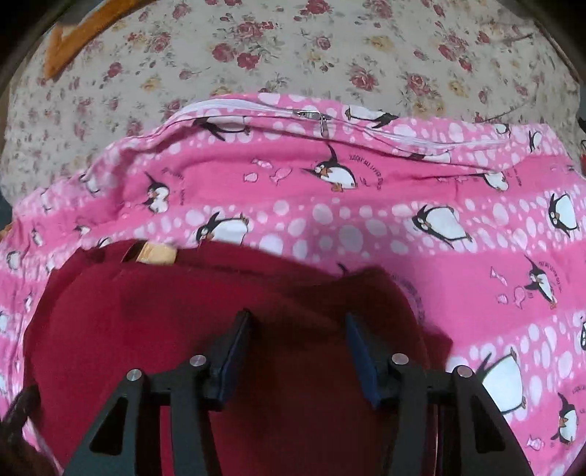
**What margin of depth does the pink quilt near (439, 238) have over the garment near (182, 322), in cm? Roughly is fine. Answer in JSON.**
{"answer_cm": 4}

**What's the camera's distance to pixel (315, 160), in cm? Roughly is fine. Answer in JSON.**
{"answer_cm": 19}

**Pixel (321, 190) — depth, in cm? Roughly is fine. Answer in JSON.**
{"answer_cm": 18}

